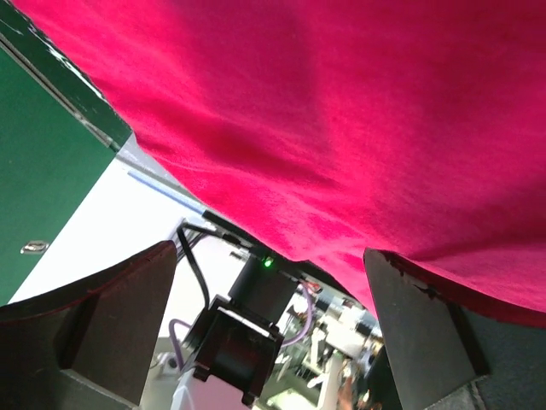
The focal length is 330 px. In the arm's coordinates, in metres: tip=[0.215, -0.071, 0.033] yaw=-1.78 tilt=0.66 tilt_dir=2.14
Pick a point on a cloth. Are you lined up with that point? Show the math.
Cloth: at (344, 127)
Where the gripper would land if lowered straight down: (282, 228)
Gap right in the image ~ 0.006 m
Gap up in the image ~ 0.083 m
Image right, in the arm's axes = (cos(yaw), sin(yaw)) = (cos(-1.78), sin(-1.78)) = (-0.208, -0.978)
Image up, in the arm's axes = (-sin(yaw), cos(yaw)) = (0.978, -0.208)
Move = gap right * image right + gap up * image up = 0.006 * (-0.208, -0.978) + 0.083 * (0.978, -0.208) = (0.080, -0.023) m
Target = tip + move = (0.215, -0.071) + (0.080, -0.023) = (0.295, -0.094) m
Length of the move = sqrt(0.080**2 + (-0.023)**2) = 0.083 m
Lined up (within 0.02 m)? 0.083 >= 0.02, so no
